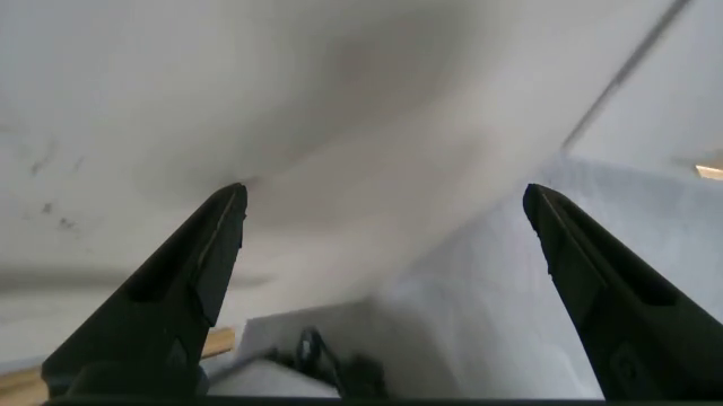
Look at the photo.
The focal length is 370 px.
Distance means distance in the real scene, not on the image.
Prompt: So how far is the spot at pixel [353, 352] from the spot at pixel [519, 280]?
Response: About 33.4 centimetres.

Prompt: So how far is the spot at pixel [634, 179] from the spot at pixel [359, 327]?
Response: About 55.7 centimetres.

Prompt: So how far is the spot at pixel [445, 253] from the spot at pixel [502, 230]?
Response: About 11.0 centimetres.

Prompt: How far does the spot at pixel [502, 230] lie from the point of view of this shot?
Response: I'd estimate 67.7 centimetres.

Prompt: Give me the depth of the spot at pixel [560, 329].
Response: Estimated at 61.3 centimetres.

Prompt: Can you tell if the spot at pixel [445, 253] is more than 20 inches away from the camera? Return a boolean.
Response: true

